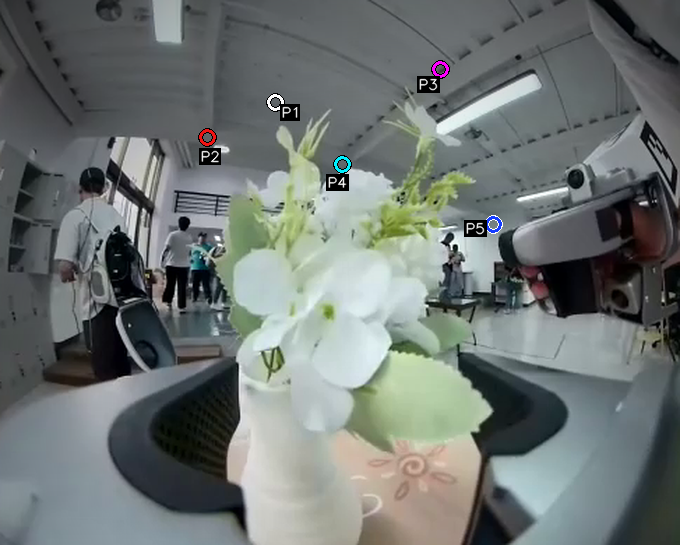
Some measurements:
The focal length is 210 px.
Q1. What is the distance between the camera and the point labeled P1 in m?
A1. 1.92 m or so.

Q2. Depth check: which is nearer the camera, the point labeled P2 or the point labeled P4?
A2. The point labeled P2 sits closer.

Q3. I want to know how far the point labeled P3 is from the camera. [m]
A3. 1.33 m from the camera.

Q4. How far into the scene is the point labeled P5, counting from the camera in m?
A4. The camera is 4.94 m from the point labeled P5.

